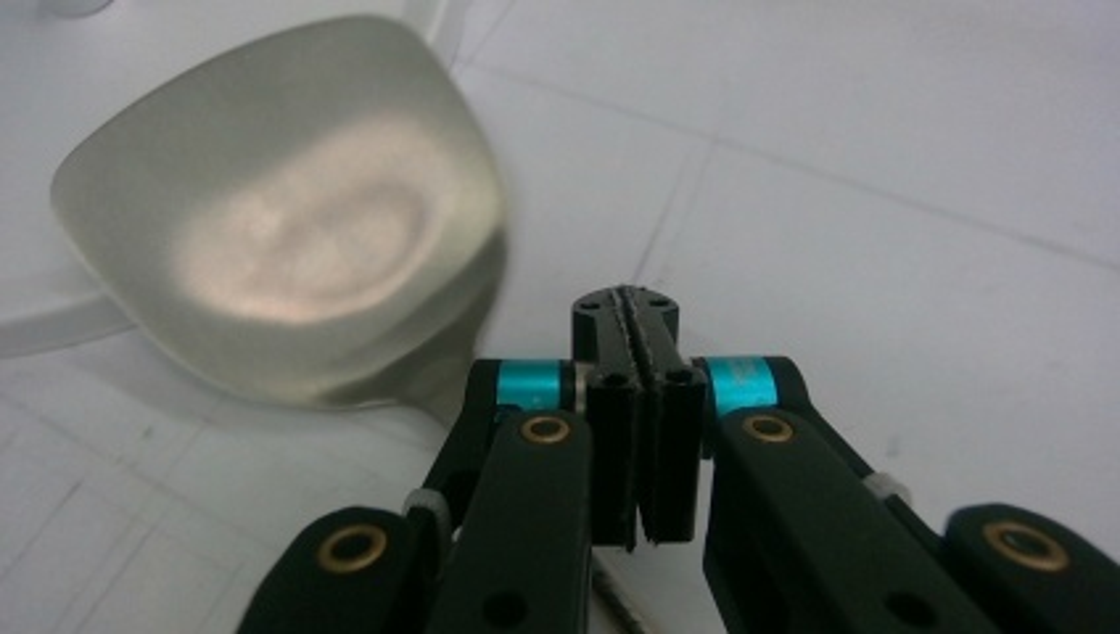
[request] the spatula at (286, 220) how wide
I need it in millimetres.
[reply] 87
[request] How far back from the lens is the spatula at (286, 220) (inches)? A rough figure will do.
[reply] 5
